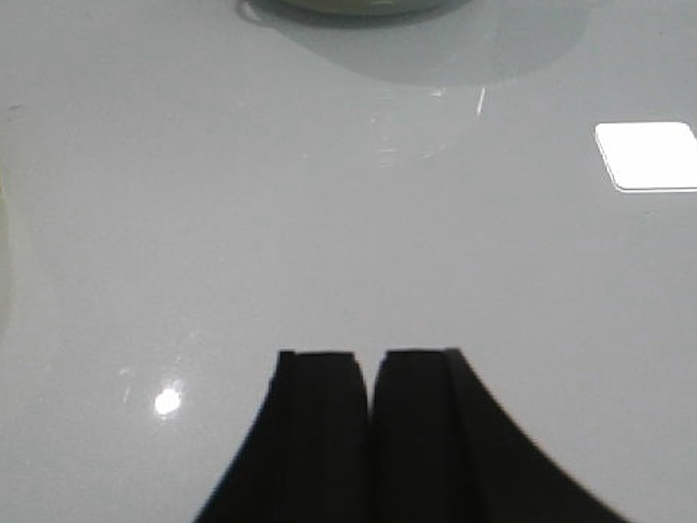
<question>If I drew a straight line from point (x=614, y=481) to point (x=651, y=484), how long would it be (mm)?</question>
<answer>around 15 millimeters</answer>
<question>If I drew a straight line from point (x=135, y=48) to point (x=105, y=416), how long would it be (mm)?</question>
<answer>around 329 millimeters</answer>
<question>If I drew a straight line from point (x=490, y=73) to point (x=195, y=512), how long would it be (mm)?</question>
<answer>around 365 millimeters</answer>
<question>I need the depth offset of point (x=398, y=114) relative to point (x=651, y=484), please. In mm, please.</question>
<answer>around 178 millimeters</answer>
<question>quick q: point (x=490, y=73) farther from cam than point (x=105, y=416)? Yes or no?</question>
<answer>yes</answer>
<question>Quick one: point (x=614, y=481) or point (x=135, y=48), which is farther out from the camera?</question>
<answer>point (x=135, y=48)</answer>
<question>How much distance separates the camera from point (x=195, y=512) (mm)?</question>
<answer>around 310 millimeters</answer>
